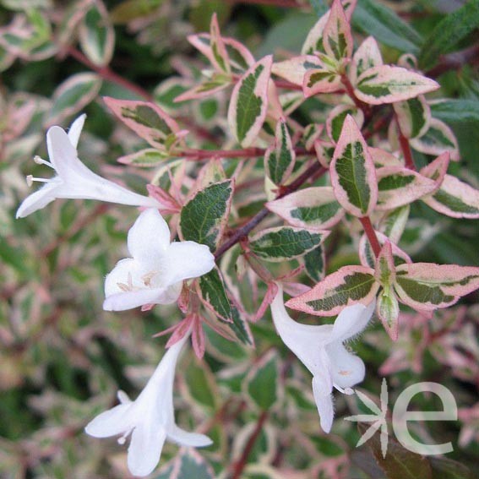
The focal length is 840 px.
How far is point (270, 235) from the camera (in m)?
0.126
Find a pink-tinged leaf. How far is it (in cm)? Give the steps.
Pixel: (353, 171)
Edge pixels: (346, 117), (359, 216)
Size in pixels = √((359 - 346)² + (216 - 117)²) = 100 px
Real size ≈ 1.5 cm
Depth = focal length × real size / size in pixels = 840 × 1.5 / 100 = 12.6 cm
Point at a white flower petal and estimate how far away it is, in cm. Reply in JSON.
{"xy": [132, 299], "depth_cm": 10.7}
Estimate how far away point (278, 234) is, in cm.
12.6
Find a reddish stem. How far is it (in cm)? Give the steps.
Pixel: (264, 211)
Edge pixels: (215, 256), (320, 165)
Size in pixels = √((320 - 215)² + (256 - 165)²) = 139 px
Real size ≈ 2.1 cm
Depth = focal length × real size / size in pixels = 840 × 2.1 / 139 = 12.7 cm
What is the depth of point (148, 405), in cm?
12.6
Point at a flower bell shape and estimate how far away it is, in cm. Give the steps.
Pixel: (325, 352)
Edge pixels: (280, 286), (330, 428)
Size in pixels = √((330 - 280)² + (428 - 286)²) = 151 px
Real size ≈ 2.1 cm
Depth = focal length × real size / size in pixels = 840 × 2.1 / 151 = 11.7 cm
